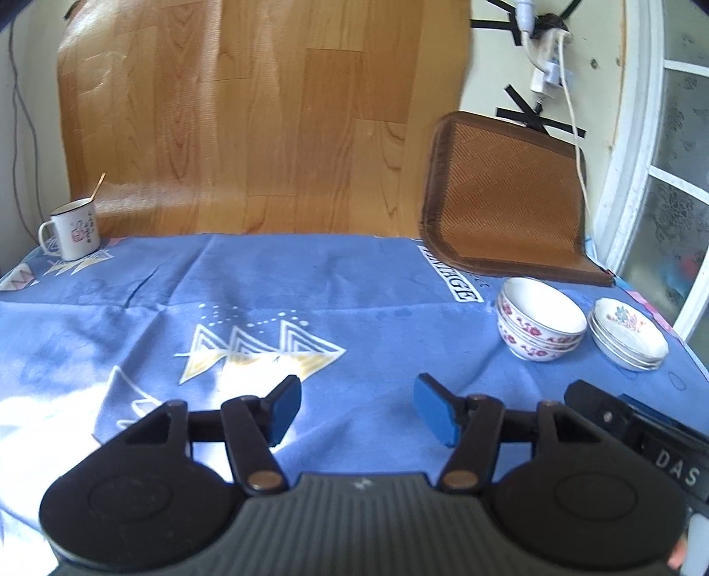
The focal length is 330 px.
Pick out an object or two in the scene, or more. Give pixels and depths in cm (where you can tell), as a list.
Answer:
- blue tablecloth [310, 288]: 36.2 cm
- mug [73, 233]
- woven mat [505, 200]: 54.8 cm
- wood-patterned sheet [266, 111]: 45.4 cm

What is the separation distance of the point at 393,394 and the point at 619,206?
726 mm

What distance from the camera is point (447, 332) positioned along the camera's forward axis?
1.010ft

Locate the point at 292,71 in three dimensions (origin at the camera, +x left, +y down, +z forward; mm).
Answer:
(112, -369, 420)

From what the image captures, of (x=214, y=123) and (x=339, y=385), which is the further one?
(x=214, y=123)

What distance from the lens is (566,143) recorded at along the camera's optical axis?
1.679 ft

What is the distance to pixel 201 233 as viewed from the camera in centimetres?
48.8

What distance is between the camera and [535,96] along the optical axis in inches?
18.57

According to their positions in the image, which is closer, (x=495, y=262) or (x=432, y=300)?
(x=432, y=300)

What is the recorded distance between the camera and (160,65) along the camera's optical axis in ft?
1.192

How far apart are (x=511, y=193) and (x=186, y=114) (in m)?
0.593

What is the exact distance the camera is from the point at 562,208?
559 mm

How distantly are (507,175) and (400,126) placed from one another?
209 millimetres

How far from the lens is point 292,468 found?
17.6cm

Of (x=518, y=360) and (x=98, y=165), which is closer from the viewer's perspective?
(x=518, y=360)

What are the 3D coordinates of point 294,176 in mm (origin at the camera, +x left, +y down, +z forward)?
(116, -217, 523)

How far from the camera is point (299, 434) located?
0.201 meters

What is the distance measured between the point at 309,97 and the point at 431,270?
33.8cm
